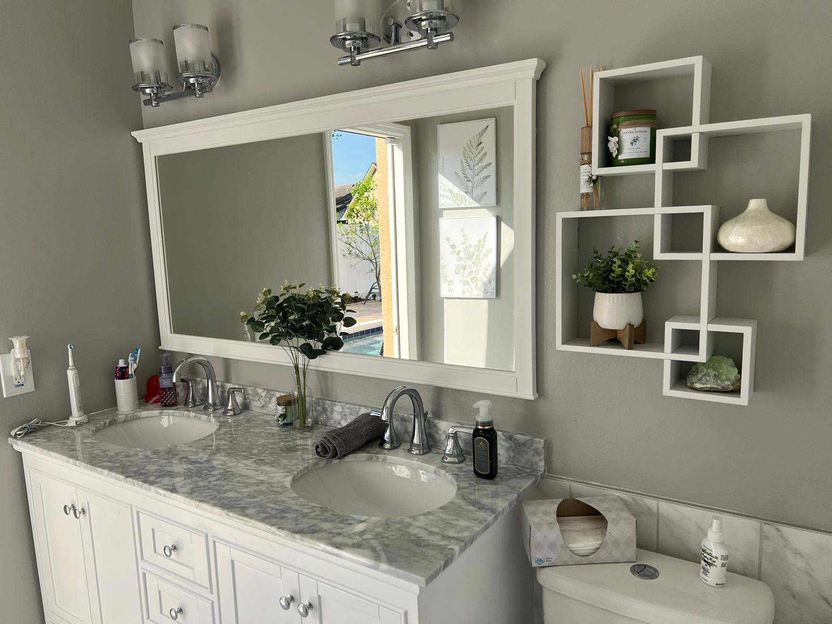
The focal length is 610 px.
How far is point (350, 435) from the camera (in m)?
1.692
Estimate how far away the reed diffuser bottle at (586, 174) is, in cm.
137.3
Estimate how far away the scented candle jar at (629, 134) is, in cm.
128.6
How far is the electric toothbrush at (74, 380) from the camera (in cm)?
210.2
